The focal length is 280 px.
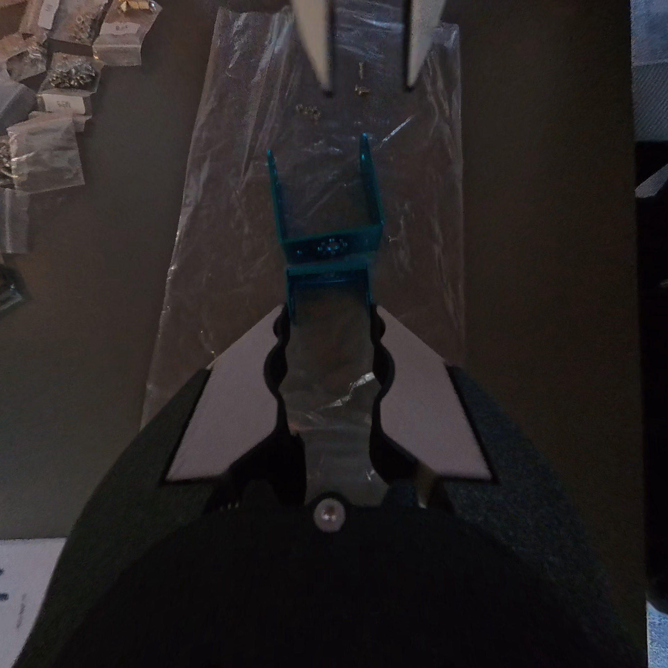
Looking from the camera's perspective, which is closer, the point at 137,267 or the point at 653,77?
the point at 137,267

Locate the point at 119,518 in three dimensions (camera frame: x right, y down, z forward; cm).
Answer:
(-4.2, 3.6, 5.4)

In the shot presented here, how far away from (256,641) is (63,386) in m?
0.190

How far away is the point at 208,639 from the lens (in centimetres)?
3.8

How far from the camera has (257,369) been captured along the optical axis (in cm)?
9.1

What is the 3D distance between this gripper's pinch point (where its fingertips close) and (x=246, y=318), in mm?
53

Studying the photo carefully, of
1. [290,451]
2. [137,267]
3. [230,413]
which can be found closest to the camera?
[230,413]

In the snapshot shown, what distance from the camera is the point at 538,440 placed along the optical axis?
145 mm

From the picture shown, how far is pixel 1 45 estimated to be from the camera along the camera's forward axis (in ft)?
0.669

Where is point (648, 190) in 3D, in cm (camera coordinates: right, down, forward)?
(39.9, -18.2, 35.6)

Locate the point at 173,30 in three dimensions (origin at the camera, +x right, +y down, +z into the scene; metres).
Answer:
(-0.117, -0.221, 0.204)

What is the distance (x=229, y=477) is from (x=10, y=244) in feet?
0.761

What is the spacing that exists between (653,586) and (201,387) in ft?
1.429

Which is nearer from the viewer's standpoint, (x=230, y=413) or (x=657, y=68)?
(x=230, y=413)

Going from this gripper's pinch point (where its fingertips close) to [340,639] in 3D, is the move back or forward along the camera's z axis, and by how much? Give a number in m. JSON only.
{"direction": "back", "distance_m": 0.114}

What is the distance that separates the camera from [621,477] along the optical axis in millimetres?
140

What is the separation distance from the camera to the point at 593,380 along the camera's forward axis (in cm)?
14.9

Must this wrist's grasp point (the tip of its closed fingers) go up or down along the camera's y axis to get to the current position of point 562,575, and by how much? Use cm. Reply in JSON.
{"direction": "down", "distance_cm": 5.5}

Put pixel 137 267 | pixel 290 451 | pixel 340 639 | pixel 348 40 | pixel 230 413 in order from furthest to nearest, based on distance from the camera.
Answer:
pixel 348 40
pixel 137 267
pixel 290 451
pixel 230 413
pixel 340 639

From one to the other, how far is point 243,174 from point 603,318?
0.230 metres

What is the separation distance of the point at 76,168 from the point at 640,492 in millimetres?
375

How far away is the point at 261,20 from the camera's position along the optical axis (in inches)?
7.97

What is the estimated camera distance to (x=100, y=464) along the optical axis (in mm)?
152

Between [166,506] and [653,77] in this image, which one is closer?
[166,506]

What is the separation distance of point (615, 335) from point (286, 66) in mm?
267

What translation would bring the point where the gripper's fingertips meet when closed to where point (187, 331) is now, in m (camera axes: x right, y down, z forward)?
(-0.086, 0.013, 0.011)

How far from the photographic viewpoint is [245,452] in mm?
66
